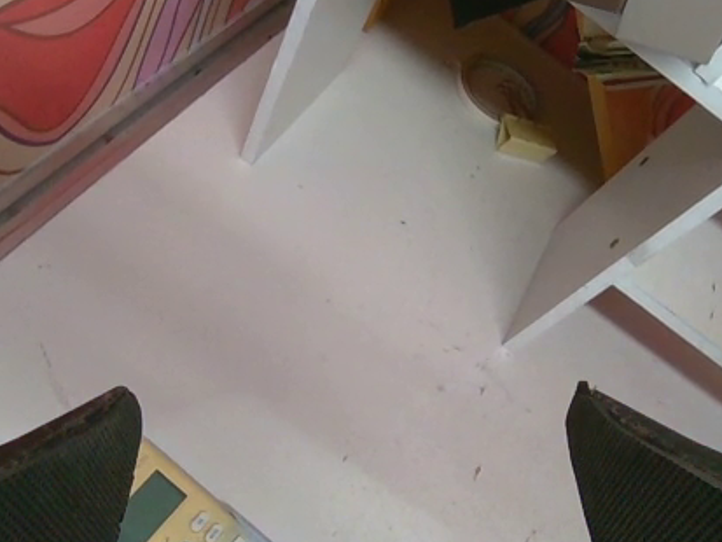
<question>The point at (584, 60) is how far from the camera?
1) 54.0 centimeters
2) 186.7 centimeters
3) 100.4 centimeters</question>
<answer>1</answer>
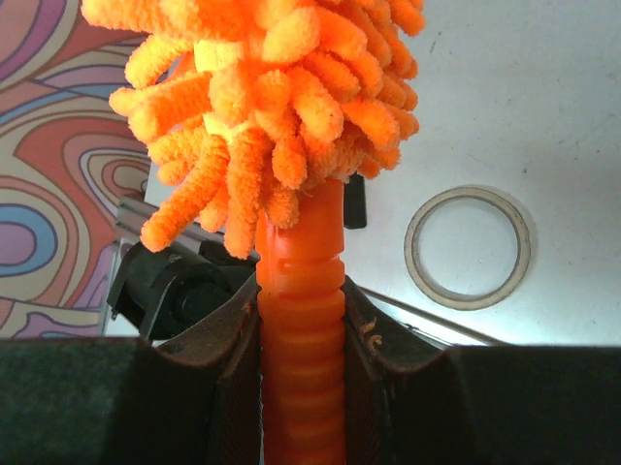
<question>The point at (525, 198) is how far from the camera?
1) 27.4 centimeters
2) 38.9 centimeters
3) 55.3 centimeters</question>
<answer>1</answer>
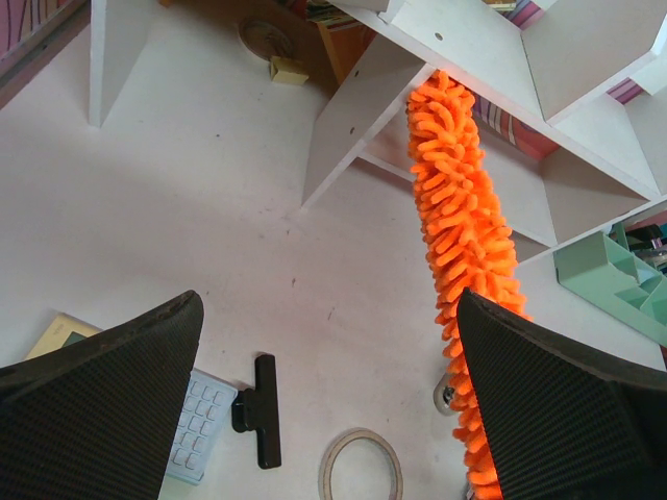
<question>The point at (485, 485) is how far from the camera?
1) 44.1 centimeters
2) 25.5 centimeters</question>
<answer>2</answer>
